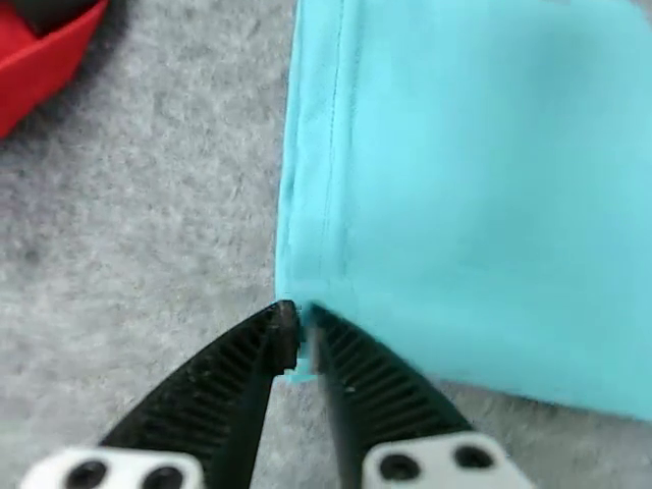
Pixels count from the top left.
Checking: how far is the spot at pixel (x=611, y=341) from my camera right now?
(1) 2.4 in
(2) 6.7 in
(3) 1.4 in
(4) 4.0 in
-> (2) 6.7 in
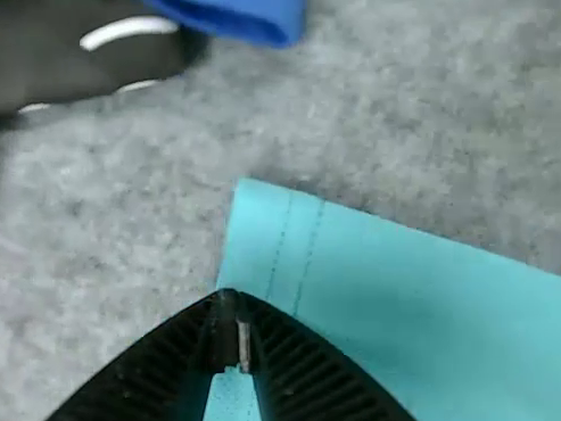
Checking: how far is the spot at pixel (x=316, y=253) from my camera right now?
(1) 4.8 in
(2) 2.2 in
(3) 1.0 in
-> (1) 4.8 in
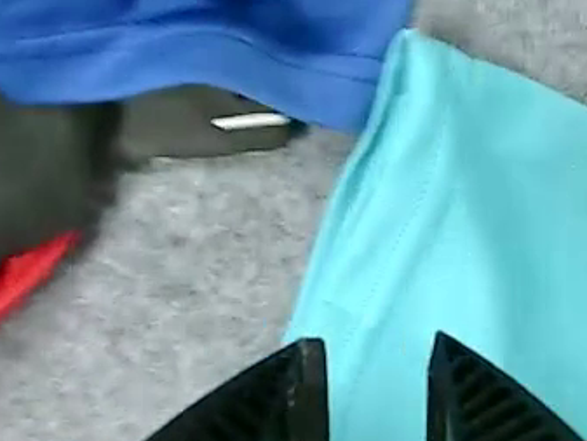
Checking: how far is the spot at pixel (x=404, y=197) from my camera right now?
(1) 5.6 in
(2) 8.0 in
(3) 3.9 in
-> (2) 8.0 in
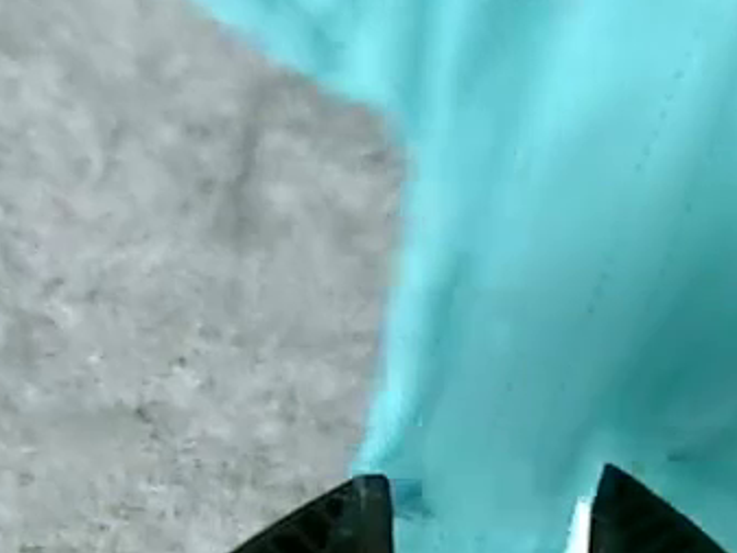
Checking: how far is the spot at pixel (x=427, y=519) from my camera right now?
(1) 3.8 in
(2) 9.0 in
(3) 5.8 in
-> (3) 5.8 in
